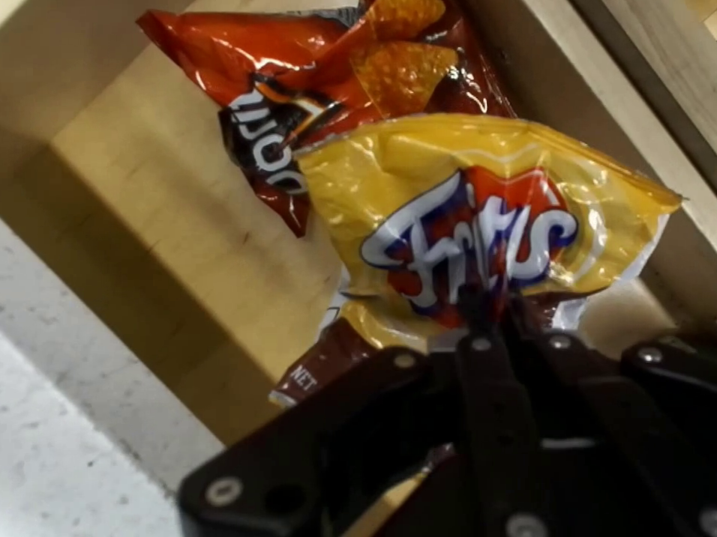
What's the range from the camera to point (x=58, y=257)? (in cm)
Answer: 30.6
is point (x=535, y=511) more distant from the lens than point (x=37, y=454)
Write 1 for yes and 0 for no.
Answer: 0
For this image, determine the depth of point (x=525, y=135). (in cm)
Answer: 15.4
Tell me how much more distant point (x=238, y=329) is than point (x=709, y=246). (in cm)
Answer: 10.5
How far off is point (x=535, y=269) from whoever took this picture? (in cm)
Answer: 15.6
